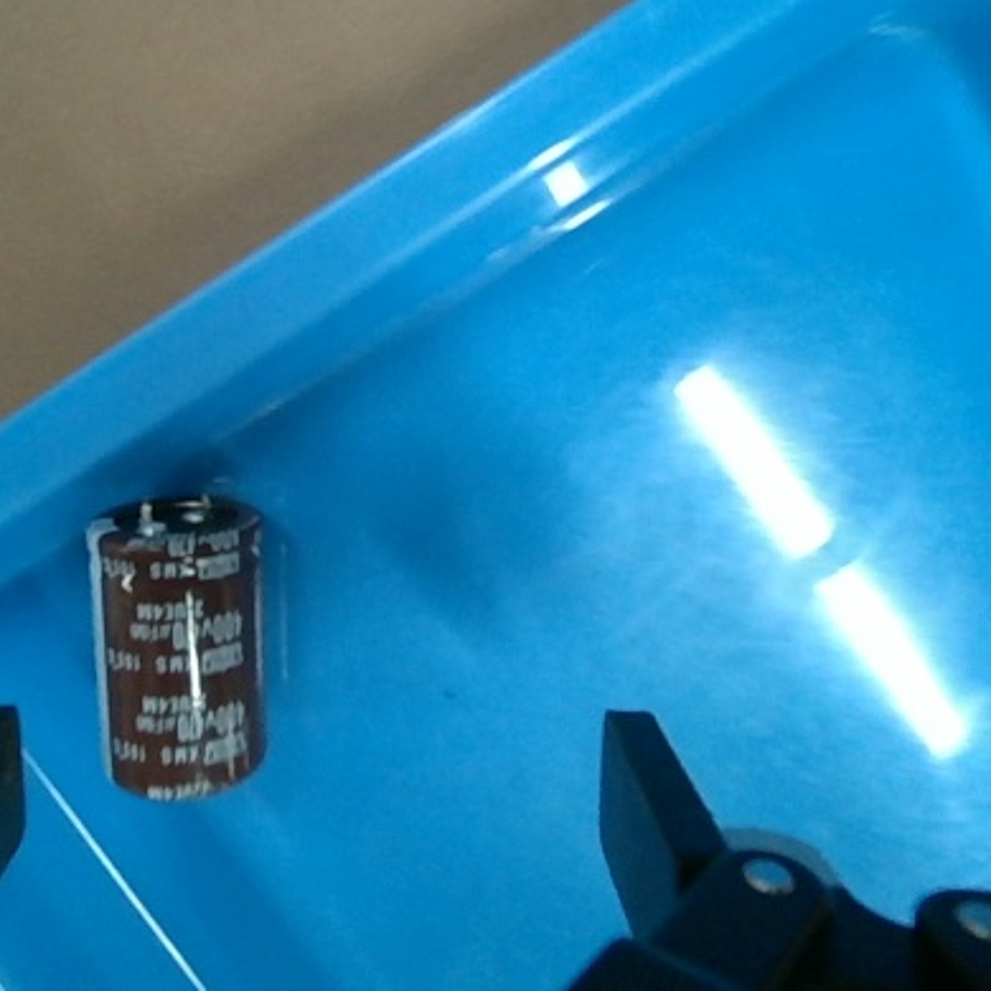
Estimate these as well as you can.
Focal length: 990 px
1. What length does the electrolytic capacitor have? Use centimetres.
Judging from the image, the electrolytic capacitor is about 5.1 centimeters long.
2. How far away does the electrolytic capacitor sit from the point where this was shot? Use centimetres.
The camera is separated from the electrolytic capacitor by 16.3 centimeters.
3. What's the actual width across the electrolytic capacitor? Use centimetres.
Edge to edge, the electrolytic capacitor spans 2.7 centimeters.
